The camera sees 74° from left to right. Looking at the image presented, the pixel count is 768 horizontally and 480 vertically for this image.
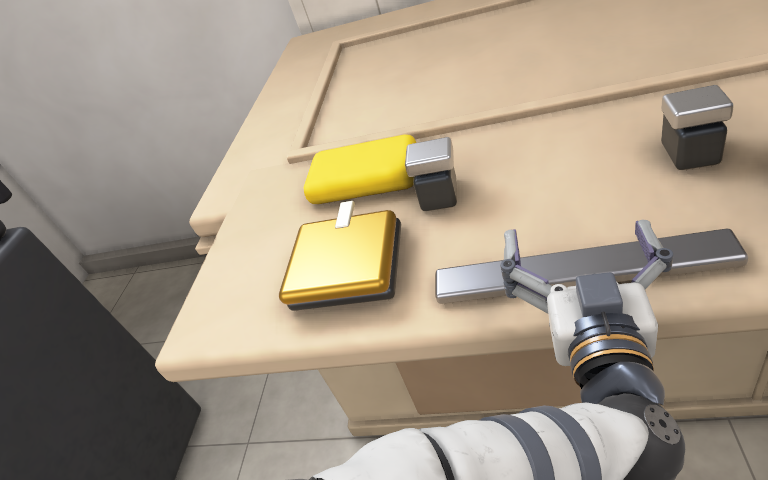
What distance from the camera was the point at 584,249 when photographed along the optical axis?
0.610m

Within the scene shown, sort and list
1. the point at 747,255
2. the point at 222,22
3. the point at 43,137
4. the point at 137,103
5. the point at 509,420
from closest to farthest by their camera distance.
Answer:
the point at 509,420 → the point at 747,255 → the point at 222,22 → the point at 137,103 → the point at 43,137

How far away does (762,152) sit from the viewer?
2.203 ft

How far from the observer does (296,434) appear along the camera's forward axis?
1596 mm

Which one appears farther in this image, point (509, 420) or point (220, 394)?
point (220, 394)

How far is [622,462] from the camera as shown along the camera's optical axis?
13.14 inches

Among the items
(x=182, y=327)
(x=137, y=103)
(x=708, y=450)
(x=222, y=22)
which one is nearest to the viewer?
(x=182, y=327)

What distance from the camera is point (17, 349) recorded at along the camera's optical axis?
3.799ft

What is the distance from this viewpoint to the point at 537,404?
1345mm

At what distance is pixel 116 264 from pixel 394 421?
176.8 cm

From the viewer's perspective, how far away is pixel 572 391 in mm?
1290

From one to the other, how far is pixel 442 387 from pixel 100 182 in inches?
70.64

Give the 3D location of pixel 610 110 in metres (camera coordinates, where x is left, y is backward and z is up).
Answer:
(-0.368, -0.834, 0.211)

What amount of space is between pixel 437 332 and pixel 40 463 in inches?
43.13

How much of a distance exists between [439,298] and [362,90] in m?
0.680

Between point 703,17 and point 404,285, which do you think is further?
point 703,17

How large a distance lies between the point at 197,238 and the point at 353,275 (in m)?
1.968

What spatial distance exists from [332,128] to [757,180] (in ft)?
2.381

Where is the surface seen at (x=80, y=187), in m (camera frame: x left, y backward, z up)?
(1.352, -2.287, 0.234)

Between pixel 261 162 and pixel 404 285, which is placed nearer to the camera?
pixel 404 285

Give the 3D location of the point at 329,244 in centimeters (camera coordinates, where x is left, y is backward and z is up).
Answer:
(7.5, -70.5, -0.6)

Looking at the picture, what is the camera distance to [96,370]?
1.358m

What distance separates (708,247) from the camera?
563mm
